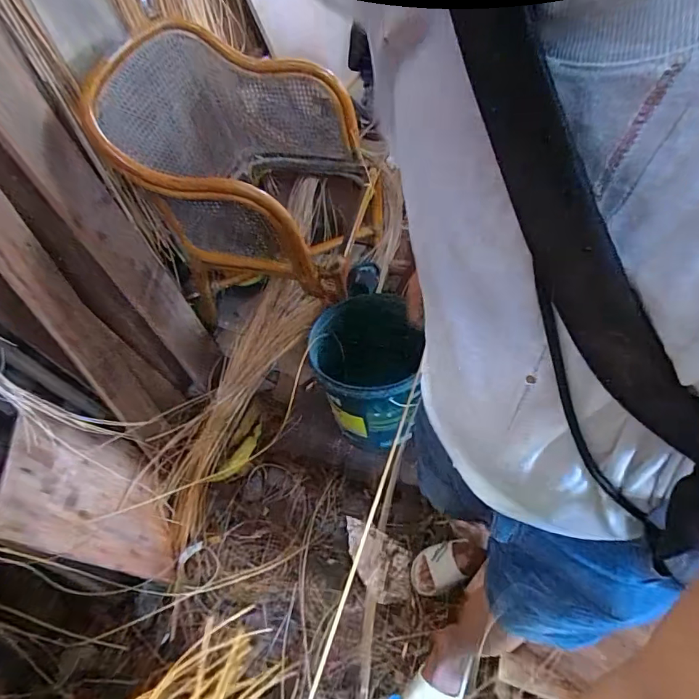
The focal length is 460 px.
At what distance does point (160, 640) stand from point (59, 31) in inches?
55.99

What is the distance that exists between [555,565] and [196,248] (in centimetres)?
115.8

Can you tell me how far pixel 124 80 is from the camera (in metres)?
1.070

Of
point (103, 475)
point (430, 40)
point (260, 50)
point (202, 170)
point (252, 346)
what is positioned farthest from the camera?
point (260, 50)

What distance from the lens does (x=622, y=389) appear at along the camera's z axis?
229 mm

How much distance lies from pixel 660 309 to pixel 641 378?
6.3 centimetres

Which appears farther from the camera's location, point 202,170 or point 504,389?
point 202,170

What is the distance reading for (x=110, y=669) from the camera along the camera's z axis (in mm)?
1043

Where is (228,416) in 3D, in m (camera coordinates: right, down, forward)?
(-0.368, 0.205, 1.410)

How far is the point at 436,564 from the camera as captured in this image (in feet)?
3.782

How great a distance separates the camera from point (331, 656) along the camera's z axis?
104.7cm

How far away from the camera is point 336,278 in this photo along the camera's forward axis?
1.191 metres

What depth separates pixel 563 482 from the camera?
0.315 meters

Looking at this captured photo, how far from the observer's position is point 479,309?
0.281 m

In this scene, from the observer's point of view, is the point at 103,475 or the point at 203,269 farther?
the point at 203,269

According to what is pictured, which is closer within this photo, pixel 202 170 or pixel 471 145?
pixel 471 145

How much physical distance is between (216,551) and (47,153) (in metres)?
1.020

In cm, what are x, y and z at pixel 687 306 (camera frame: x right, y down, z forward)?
(11.0, -1.4, 15.1)

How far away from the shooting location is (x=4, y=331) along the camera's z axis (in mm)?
1015

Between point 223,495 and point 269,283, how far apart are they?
670 millimetres

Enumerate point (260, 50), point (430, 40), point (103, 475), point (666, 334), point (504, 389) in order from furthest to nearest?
point (260, 50), point (103, 475), point (504, 389), point (430, 40), point (666, 334)

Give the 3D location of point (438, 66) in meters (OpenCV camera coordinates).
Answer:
(0.041, -0.132, 0.216)

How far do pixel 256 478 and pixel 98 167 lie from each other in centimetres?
90.5
